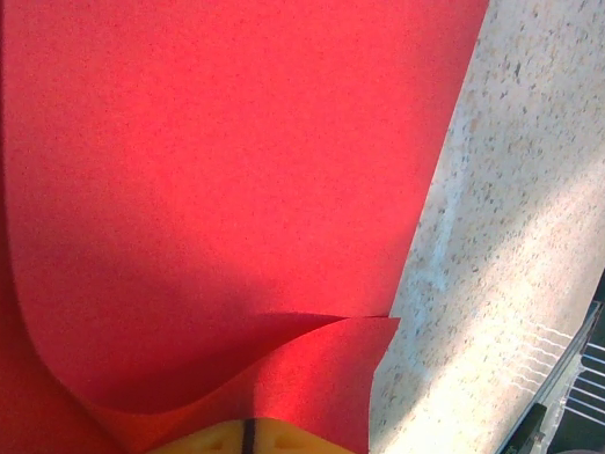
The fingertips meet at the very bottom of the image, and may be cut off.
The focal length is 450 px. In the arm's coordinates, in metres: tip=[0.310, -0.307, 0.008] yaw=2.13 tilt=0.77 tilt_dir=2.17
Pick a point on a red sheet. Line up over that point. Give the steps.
Red sheet: pixel (218, 165)
Going straight down, the gripper lands at: (240, 438)
Gap right in the image ≈ -0.004 m
Gap up in the image ≈ 0.057 m
Image right, in the arm's axes = (cos(yaw), sin(yaw)) = (cos(2.13), sin(2.13)) = (-0.531, 0.848)
Image up, in the arm's axes = (-sin(yaw), cos(yaw)) = (-0.848, -0.531)
Move = gap right × image right + gap up × image up = -0.004 × (-0.531, 0.848) + 0.057 × (-0.848, -0.531) = (-0.046, -0.034) m
Target = tip + move = (0.310, -0.307) + (-0.046, -0.034) = (0.264, -0.341) m
Length of the move = √((-0.046)² + (-0.034)²) = 0.057 m
Lined up before the move (within 0.02 m)? 0.057 ≥ 0.02, so no
